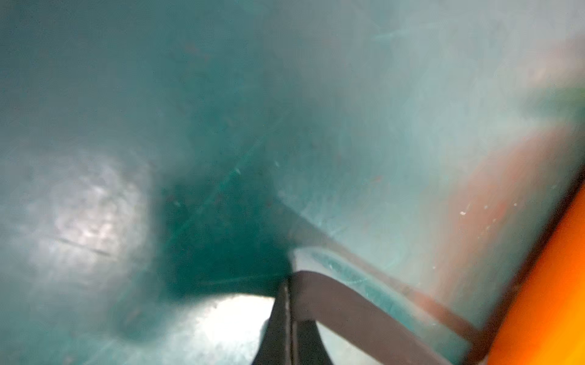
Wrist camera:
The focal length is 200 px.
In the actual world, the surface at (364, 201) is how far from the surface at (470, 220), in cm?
10.0
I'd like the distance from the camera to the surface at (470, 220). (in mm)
141
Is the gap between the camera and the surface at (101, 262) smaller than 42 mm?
no
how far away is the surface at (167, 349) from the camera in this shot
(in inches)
3.2
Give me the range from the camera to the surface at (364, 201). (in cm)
9.9
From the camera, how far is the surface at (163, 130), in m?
0.060
